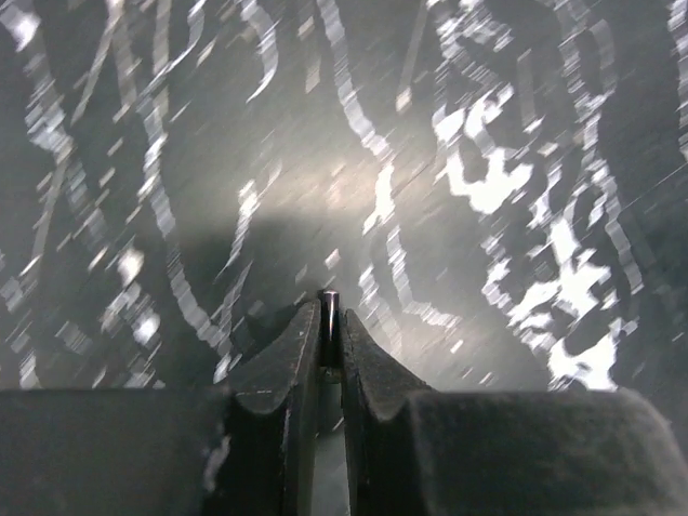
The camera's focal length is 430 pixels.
Prompt: Let me know the depth of the spot at pixel (427, 137). Measure in centimeters.
Response: 15.7 cm

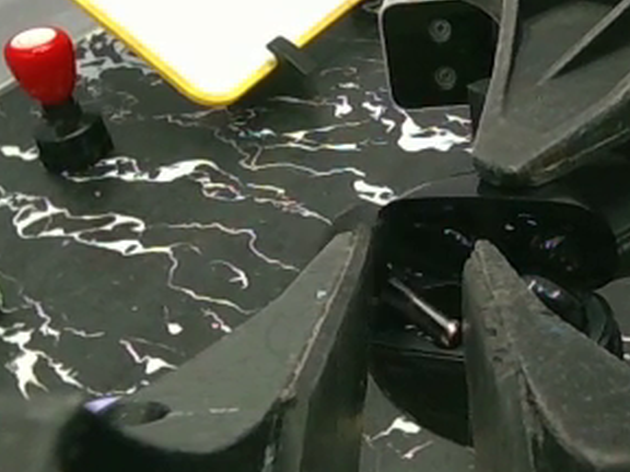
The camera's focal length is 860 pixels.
Prompt: Let me know the depth of the spot at pixel (222, 160). Measure in centimeters.
Response: 49.1 cm

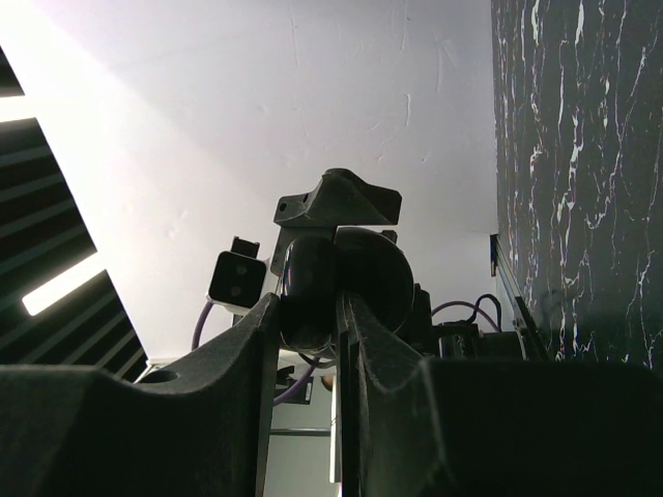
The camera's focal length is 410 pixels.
Prompt: Let me know the depth of the spot at pixel (559, 177). Measure in centimeters.
Response: 37.4 cm

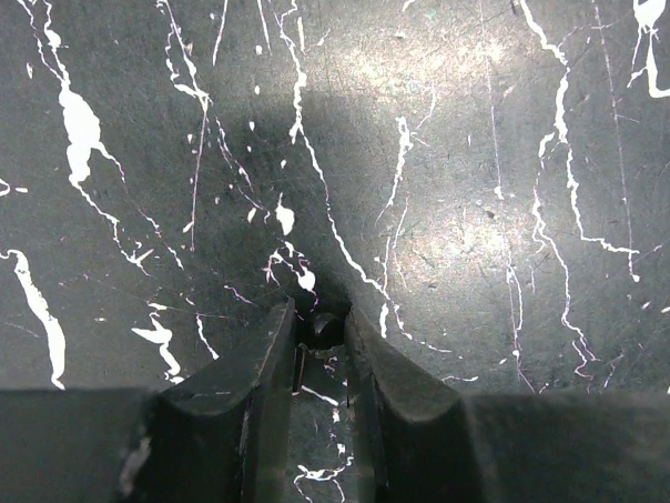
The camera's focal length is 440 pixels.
Prompt: Let me know the depth of the spot at pixel (63, 241). Measure in centimeters.
Response: 14.1 cm

